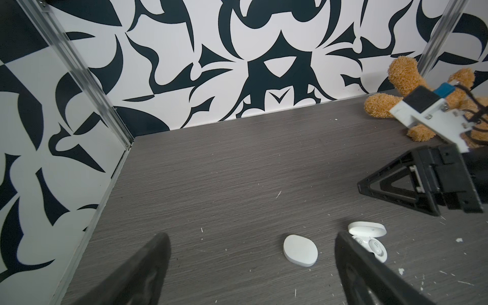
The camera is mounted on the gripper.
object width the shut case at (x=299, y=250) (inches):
2.4
